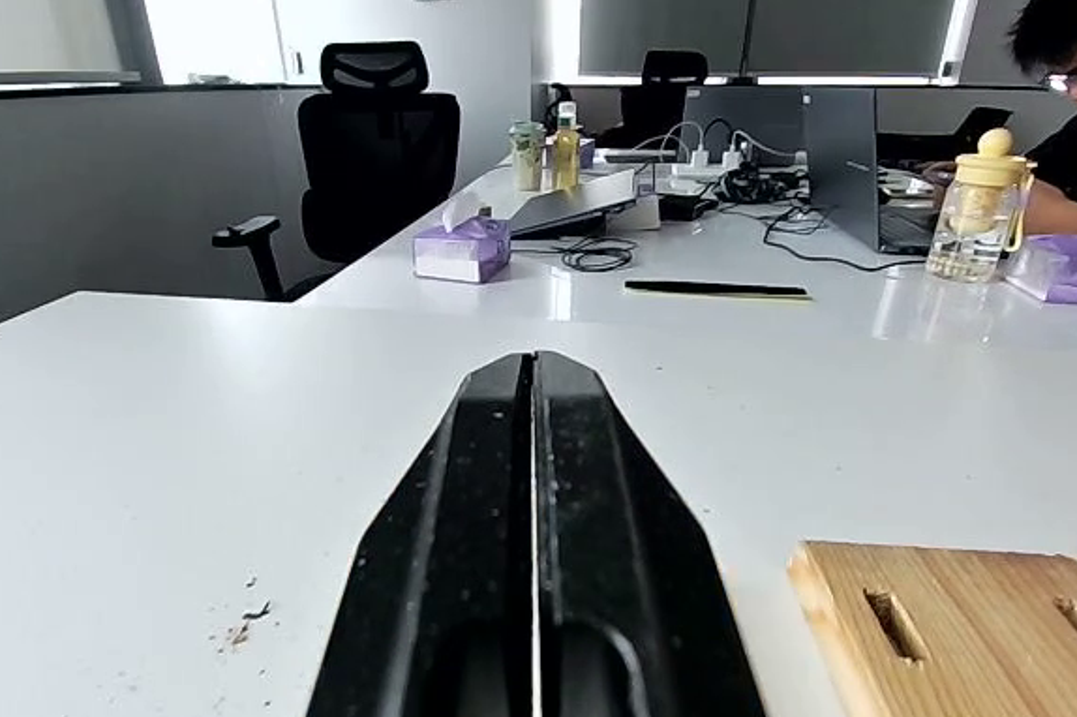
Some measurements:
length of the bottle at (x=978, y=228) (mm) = 181
